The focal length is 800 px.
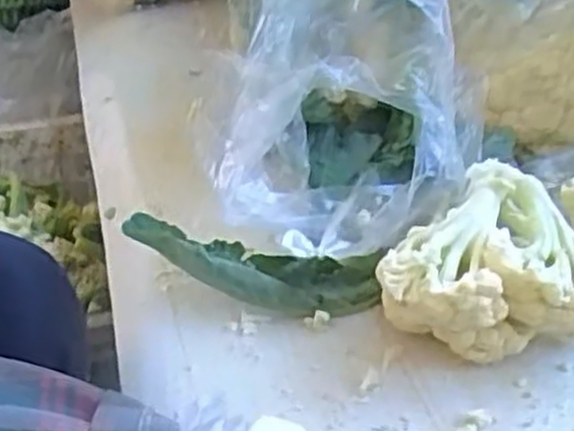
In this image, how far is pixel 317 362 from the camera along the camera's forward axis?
49.5cm

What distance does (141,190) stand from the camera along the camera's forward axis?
0.684 meters

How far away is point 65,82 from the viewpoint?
3.719ft

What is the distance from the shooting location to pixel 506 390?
1.536 ft

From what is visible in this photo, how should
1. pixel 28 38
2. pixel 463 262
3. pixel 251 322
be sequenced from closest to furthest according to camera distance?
pixel 463 262 < pixel 251 322 < pixel 28 38

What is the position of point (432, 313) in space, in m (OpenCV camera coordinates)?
(0.081, 0.055, 0.447)

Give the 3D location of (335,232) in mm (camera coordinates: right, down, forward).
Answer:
(32, 11, 535)

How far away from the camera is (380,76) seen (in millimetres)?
505

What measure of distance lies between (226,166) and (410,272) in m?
0.143

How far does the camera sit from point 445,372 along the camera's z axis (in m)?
0.485

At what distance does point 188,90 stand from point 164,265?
0.287 metres

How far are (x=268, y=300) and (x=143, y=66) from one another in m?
0.407

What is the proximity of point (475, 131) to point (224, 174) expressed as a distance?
0.175 m

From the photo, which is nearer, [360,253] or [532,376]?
[532,376]

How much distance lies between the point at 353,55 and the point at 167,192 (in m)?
0.234

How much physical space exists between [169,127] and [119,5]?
26.7cm

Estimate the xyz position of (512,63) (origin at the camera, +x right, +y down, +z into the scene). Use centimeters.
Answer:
(17.3, -11.6, 61.0)

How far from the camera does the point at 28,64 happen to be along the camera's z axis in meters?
1.142

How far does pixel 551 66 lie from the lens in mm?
587

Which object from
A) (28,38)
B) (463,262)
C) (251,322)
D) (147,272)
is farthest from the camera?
(28,38)

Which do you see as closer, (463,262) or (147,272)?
(463,262)

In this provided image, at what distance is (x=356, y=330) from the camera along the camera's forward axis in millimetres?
522
